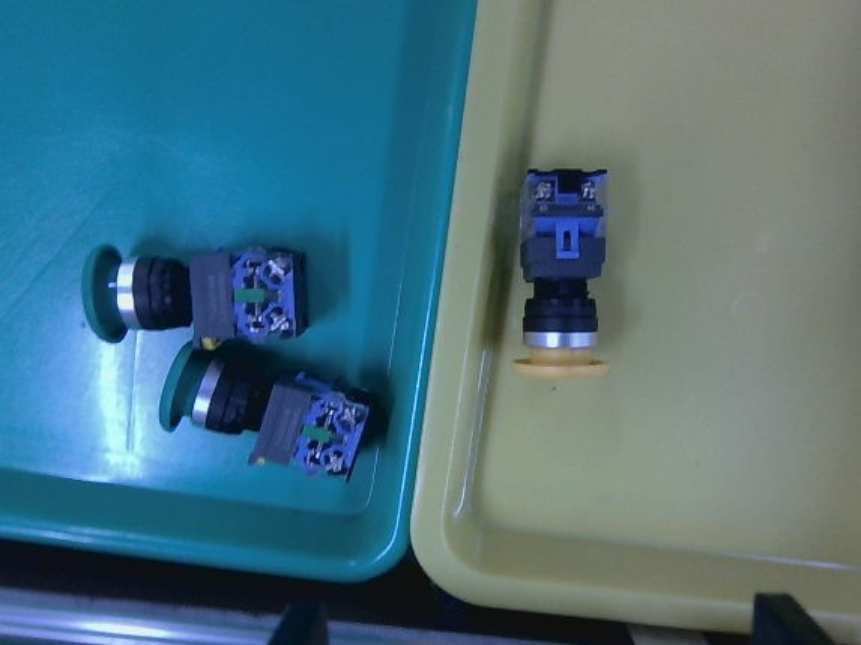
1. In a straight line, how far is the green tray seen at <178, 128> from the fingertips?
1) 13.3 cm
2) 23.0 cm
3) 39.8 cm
2
